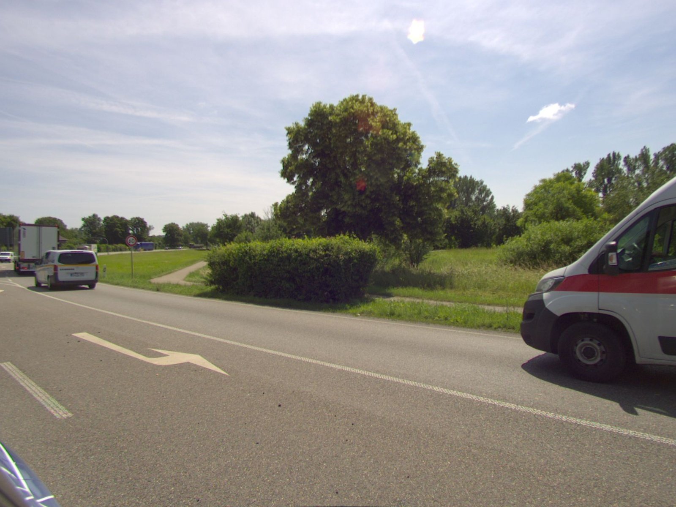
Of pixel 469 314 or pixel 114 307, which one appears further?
pixel 114 307

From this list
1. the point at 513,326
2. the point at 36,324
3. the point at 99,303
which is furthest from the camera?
the point at 99,303

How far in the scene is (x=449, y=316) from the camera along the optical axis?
383 inches

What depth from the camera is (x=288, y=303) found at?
13203 mm

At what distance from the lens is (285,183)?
21.4m

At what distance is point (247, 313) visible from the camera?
11.5 meters

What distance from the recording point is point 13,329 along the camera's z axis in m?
9.13

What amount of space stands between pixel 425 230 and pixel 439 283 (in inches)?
134

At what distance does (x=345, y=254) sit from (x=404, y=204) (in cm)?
807

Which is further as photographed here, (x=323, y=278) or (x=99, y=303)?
(x=99, y=303)

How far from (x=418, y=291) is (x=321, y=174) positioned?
25.4 ft

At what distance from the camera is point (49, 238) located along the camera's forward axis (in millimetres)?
33359

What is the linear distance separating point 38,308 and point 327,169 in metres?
13.0

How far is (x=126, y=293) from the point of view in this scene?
1901 centimetres

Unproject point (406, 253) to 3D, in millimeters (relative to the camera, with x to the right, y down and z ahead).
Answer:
(4689, -29, 28498)

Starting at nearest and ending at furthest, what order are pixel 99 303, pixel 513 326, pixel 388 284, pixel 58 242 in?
pixel 513 326 → pixel 99 303 → pixel 388 284 → pixel 58 242

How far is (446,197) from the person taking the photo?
63.2ft

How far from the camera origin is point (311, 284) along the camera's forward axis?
42.7ft

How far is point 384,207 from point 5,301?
49.1ft

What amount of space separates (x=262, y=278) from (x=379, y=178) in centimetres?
622

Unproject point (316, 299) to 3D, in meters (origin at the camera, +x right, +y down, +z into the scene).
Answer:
(-0.65, 1.38, 12.98)

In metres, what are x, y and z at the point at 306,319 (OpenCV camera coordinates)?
(-0.73, 1.53, 10.15)

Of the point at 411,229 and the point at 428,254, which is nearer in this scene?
the point at 411,229
